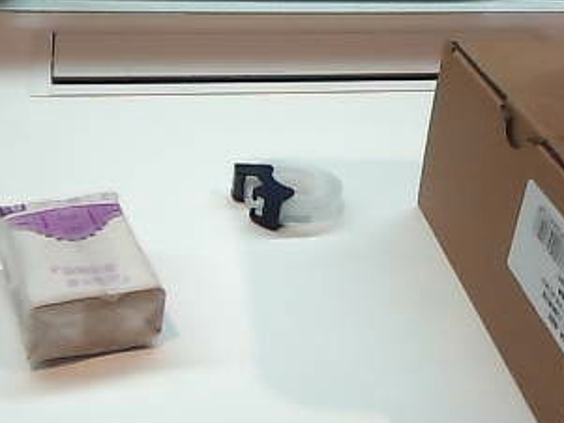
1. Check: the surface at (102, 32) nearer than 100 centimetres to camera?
Yes.
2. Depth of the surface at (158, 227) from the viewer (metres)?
0.412 metres.
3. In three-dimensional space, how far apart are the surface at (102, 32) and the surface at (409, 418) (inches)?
16.1 inches.
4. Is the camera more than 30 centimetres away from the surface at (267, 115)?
Yes.
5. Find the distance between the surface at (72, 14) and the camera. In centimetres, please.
64.7 centimetres.
